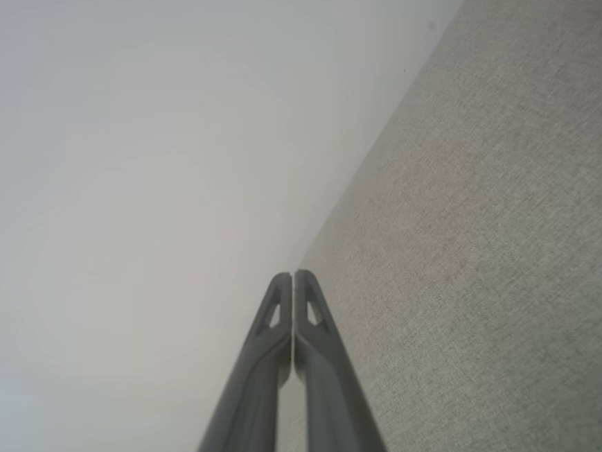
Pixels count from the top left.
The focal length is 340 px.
**Which is closer to where the photo was taken from, the surface at (492, 65) or the surface at (558, 331)?
A: the surface at (492, 65)
B: the surface at (558, 331)**
B

**need distance the surface at (571, 260) to the surface at (558, 331)
A: 3.2 cm
B: 0.8 cm
C: 1.6 cm
D: 0.4 cm**
A

**Distance from camera to the surface at (401, 199) minus distance to the surface at (561, 236): what is it?
A: 13.2 cm
B: 77.8 cm
C: 23.8 cm
D: 43.0 cm**
A

**The surface at (375, 275) nearer to the lens than the surface at (571, 260)?
A: Yes
B: No**
B

**What's the depth to the surface at (590, 59)?
A: 37.2 cm
B: 17.8 cm**
B

**Measure how far the surface at (375, 275) and the surface at (401, 199) are from each other.
A: 6.9 cm
B: 4.7 cm**
A

